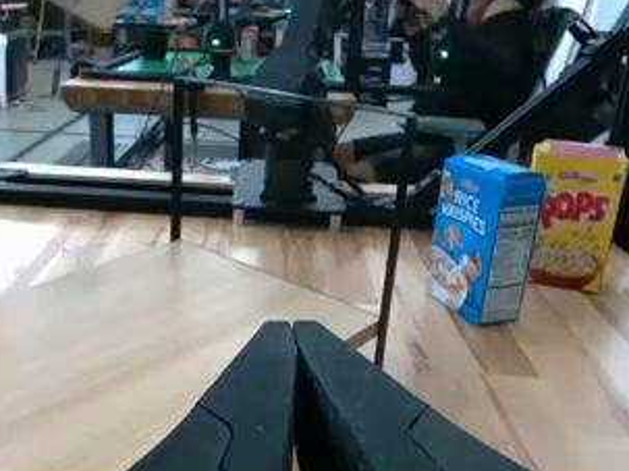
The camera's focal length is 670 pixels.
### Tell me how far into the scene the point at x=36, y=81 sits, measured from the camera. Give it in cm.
Looks like 531.7 centimetres.

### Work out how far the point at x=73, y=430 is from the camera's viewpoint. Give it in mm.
It's 312 millimetres away.

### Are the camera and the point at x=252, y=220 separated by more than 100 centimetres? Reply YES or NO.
NO

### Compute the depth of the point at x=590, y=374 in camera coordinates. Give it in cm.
Maybe 50.7 centimetres.

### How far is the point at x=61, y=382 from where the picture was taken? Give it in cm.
I'd say 34.8 centimetres.

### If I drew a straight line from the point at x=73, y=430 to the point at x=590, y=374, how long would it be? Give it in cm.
36.9 centimetres or so.

